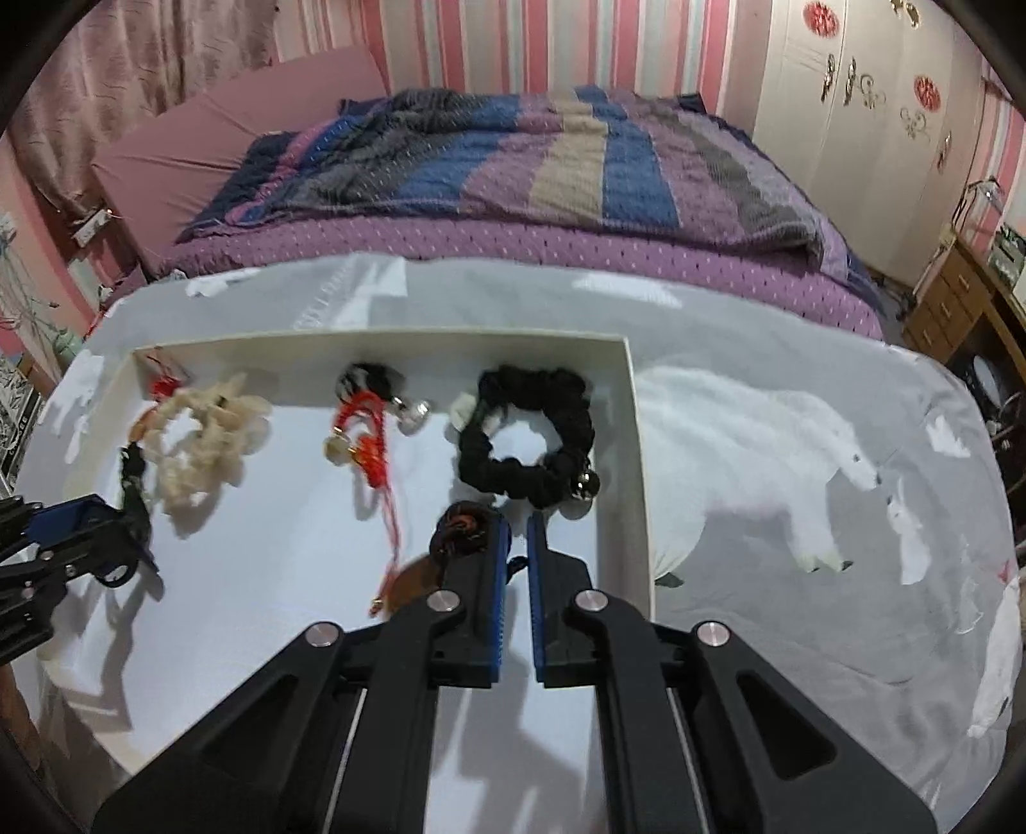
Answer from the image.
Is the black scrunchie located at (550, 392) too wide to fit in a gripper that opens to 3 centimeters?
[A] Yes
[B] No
A

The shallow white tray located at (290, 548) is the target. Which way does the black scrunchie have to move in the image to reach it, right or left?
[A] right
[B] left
B

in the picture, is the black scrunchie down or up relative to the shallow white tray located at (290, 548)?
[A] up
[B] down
A

